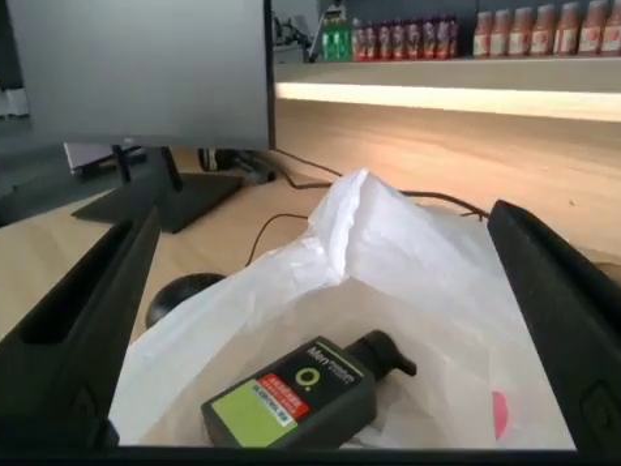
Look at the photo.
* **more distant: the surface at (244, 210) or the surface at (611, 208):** The surface at (244, 210)
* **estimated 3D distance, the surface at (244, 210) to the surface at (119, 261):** 20.2 inches
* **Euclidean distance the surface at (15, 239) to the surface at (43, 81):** 10.5 inches
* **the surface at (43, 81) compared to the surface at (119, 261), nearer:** The surface at (119, 261)
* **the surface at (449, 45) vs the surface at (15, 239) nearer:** The surface at (15, 239)
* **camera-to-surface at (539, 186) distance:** 16.1 inches
